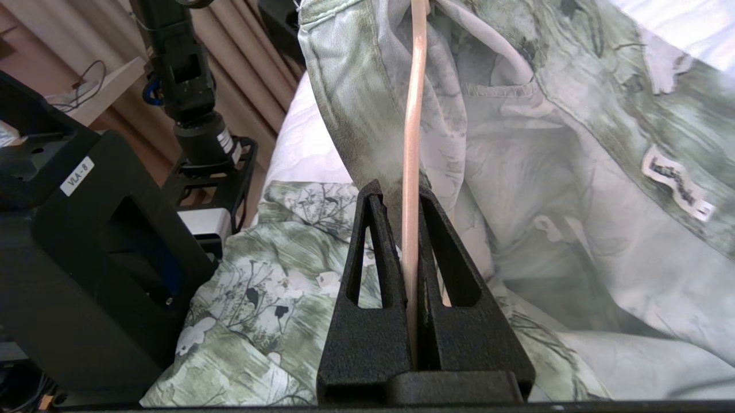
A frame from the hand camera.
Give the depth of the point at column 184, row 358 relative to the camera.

In this image, the depth of the point at column 184, row 358 is roughly 35.6 cm.

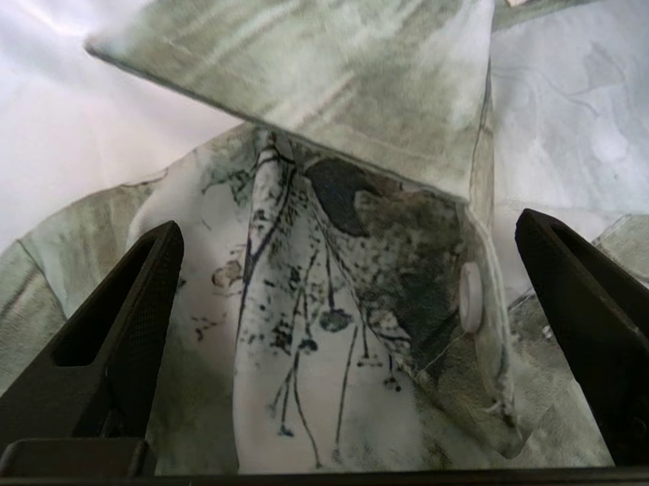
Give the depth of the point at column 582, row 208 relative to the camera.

In this image, the depth of the point at column 582, row 208 is roughly 15.4 cm.

